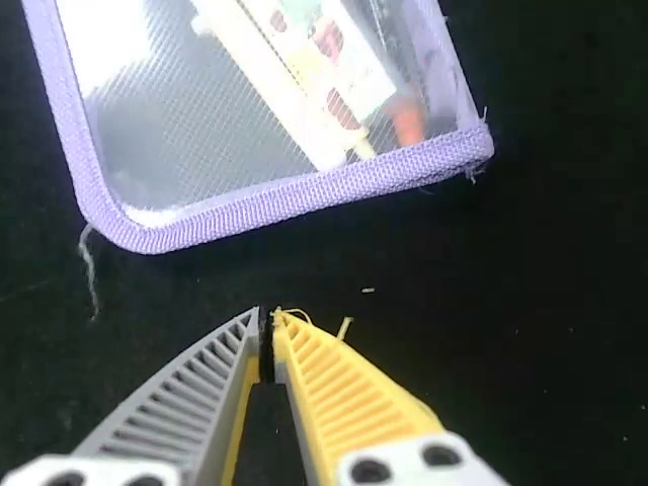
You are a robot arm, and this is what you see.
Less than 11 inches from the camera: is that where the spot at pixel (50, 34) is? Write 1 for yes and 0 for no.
1
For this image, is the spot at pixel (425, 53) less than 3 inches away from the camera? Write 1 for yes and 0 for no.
0
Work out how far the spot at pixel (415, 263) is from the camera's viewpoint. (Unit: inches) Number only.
6.5
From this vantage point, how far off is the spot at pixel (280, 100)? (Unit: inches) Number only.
6.8
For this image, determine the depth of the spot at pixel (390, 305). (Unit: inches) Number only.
6.4
